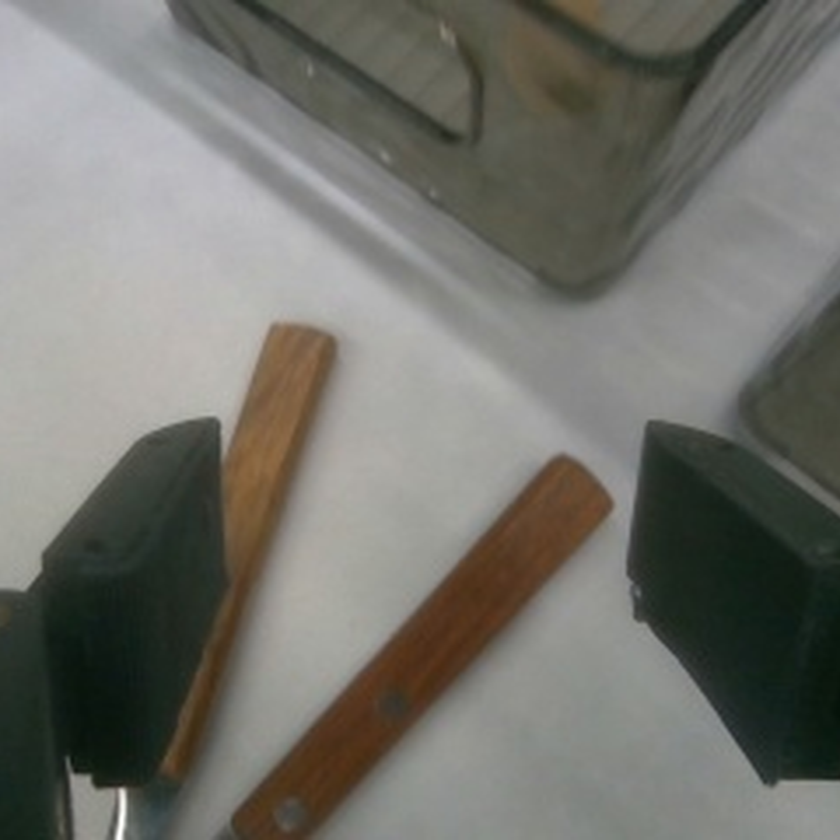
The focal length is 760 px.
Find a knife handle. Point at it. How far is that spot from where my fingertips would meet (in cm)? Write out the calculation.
Where the fingertips would meet: pixel (419, 465), depth ≈ 11.2 cm
Knife handle: pixel (558, 509), depth ≈ 15.4 cm
Ahead = object depth − fingertip depth = 15.4 − 11.2 = 4.2 cm
Right of the fingertips ≈ 3.1 cm
Down from the fingertips ≈ 1.1 cm
Total distance = √(ahead² + right² + down²) = √(4.2² + 3.1² + 1.1²) = 5.3 cm
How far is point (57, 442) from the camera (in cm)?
18.3
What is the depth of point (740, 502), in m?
0.077
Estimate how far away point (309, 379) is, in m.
0.169
